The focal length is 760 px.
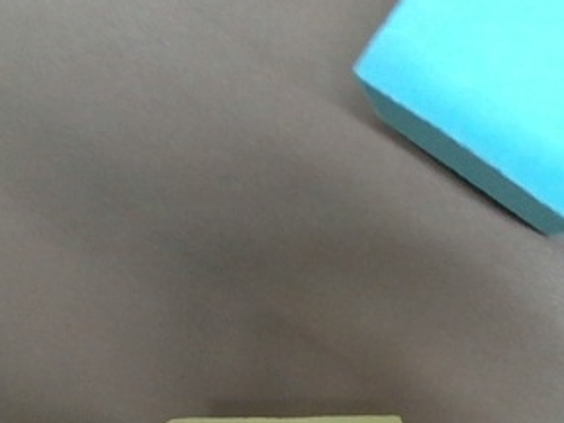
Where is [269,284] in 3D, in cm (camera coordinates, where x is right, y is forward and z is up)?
(-0.4, 22.4, -2.2)

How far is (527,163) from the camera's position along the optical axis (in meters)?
0.15

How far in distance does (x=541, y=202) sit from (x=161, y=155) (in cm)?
12.2

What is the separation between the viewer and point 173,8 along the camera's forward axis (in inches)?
9.35

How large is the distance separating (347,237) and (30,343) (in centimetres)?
10.8

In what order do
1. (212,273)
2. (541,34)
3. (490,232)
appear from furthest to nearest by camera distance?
(212,273) → (490,232) → (541,34)

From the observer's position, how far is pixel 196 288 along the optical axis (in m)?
0.23

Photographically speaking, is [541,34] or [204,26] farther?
[204,26]

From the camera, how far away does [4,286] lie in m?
0.25

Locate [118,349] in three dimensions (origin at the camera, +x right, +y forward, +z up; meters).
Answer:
(-0.050, 0.234, -0.043)

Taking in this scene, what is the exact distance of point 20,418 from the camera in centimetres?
24.2

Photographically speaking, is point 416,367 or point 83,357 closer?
point 416,367

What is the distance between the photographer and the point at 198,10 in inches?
9.26

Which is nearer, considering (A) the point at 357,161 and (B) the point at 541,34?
(B) the point at 541,34

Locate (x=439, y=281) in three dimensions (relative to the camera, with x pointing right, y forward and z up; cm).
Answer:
(4.4, 21.1, -2.0)

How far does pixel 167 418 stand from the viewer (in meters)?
0.23

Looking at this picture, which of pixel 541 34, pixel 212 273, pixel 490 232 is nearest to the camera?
pixel 541 34

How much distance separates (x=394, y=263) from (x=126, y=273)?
0.08 m

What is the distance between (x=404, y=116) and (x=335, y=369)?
8.0 cm

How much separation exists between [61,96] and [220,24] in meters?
0.06

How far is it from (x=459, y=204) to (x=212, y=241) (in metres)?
0.07

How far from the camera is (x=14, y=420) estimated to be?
24.2 cm

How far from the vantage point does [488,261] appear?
208 mm
